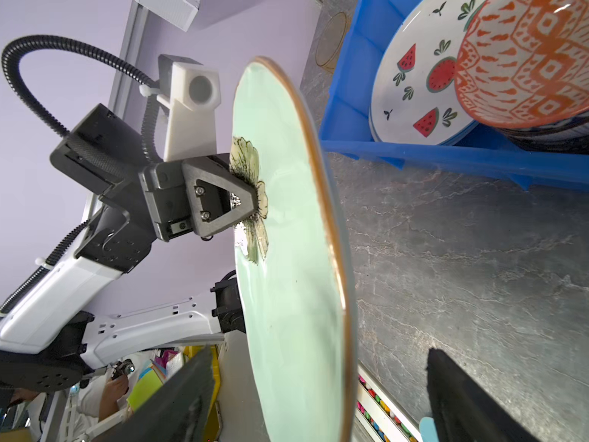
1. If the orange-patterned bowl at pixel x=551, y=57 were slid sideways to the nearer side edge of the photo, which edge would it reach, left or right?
right
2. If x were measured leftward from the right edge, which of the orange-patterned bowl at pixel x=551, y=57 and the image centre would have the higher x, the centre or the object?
the centre
